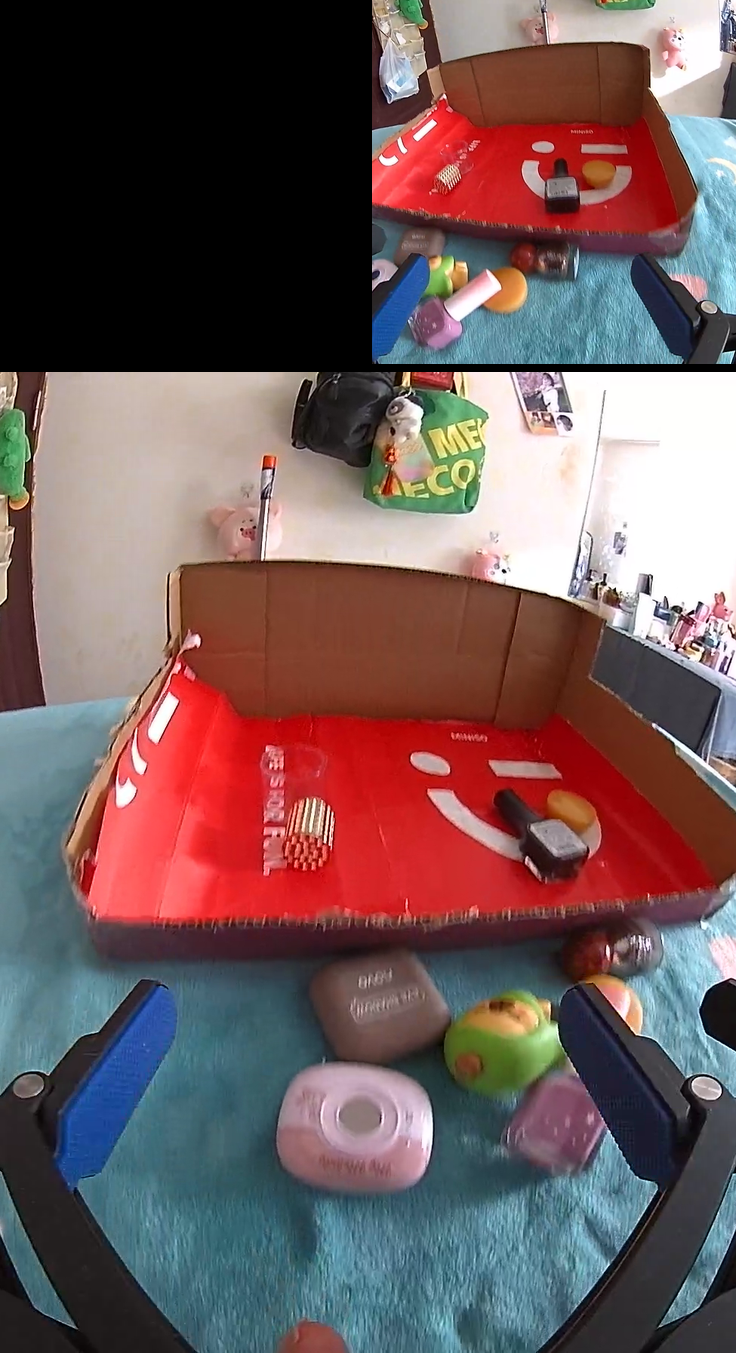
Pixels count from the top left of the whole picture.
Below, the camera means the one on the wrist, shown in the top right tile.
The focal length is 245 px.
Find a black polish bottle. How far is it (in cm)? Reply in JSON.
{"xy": [561, 189], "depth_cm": 23.9}
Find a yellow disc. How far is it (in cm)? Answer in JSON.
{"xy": [598, 173], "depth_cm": 26.0}
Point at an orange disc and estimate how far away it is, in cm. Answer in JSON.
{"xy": [506, 288], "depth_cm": 16.6}
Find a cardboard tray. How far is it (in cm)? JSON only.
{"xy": [609, 243], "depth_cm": 17.6}
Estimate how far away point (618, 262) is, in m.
0.19
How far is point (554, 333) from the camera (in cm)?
15.0
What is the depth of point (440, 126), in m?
0.40
